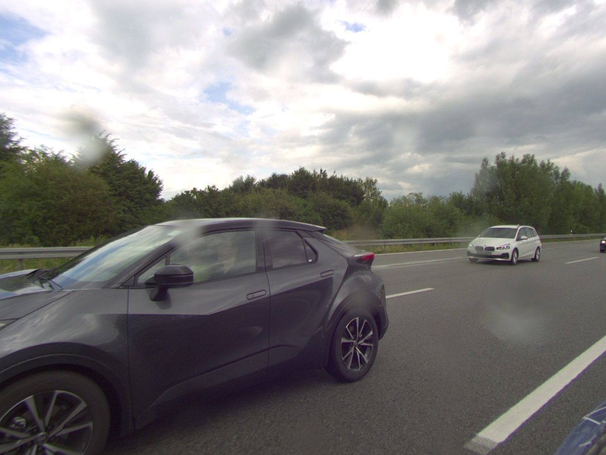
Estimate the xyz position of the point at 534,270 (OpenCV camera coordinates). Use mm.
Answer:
(7929, 1409, 13947)

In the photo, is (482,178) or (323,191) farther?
(323,191)

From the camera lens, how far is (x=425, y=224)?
110 feet

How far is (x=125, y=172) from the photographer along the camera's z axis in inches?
1120

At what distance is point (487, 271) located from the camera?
13138 mm

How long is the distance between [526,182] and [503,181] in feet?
10.1

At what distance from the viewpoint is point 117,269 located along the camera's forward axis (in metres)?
3.49

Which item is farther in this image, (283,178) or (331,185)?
(283,178)

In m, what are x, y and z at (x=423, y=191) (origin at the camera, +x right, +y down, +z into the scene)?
(16.03, -4.60, 53.49)

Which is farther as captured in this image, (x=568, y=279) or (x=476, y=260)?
(x=476, y=260)

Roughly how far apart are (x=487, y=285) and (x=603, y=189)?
79.1m

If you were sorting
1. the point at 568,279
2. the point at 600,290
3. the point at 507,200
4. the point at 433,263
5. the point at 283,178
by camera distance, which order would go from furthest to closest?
the point at 283,178
the point at 507,200
the point at 433,263
the point at 568,279
the point at 600,290

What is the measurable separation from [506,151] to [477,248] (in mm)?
36413

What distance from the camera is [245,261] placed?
13.9ft

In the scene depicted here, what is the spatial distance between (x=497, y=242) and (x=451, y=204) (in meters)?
21.9

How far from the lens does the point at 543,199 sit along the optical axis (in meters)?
44.9

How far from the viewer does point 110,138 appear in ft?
97.2

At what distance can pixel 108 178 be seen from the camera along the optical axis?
2763cm

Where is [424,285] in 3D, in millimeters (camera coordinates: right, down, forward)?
(3021, 1387, 9964)

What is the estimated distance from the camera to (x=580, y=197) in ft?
181

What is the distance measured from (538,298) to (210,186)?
24263 millimetres

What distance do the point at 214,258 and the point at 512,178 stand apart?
48.7 metres

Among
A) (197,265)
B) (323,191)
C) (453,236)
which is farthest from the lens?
(323,191)
